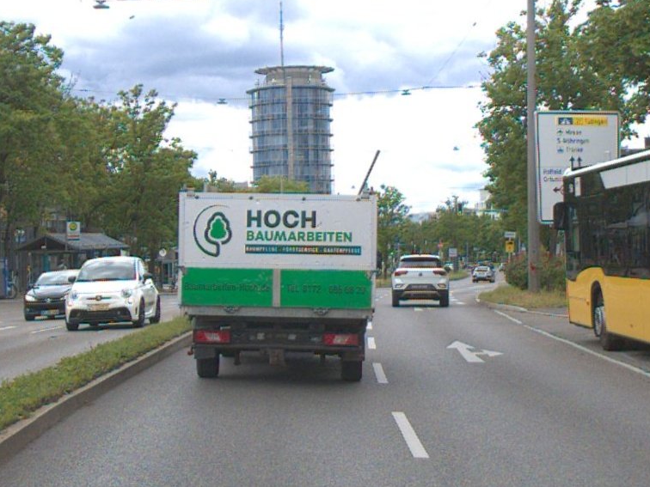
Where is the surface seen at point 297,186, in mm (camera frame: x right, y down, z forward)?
(-297, -575, 14710)

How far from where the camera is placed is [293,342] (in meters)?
15.2

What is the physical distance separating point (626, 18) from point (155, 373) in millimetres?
12265

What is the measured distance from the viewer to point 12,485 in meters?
8.82

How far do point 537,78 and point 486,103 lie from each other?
9.76 ft

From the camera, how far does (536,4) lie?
150 feet

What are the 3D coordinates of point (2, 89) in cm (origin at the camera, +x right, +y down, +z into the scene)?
(-1417, -644, 6039)

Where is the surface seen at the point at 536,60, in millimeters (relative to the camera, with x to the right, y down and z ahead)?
(6857, -5660, 45321)

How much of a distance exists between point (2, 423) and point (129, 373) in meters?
5.50

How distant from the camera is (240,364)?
1617 cm

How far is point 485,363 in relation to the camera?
19399mm

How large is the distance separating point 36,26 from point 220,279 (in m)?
53.8

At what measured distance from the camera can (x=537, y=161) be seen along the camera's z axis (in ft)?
126

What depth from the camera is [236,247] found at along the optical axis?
48.5 feet

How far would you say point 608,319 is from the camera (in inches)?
881

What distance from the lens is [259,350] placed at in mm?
15174

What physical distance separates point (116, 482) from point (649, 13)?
18.6 m

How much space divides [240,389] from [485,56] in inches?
1301
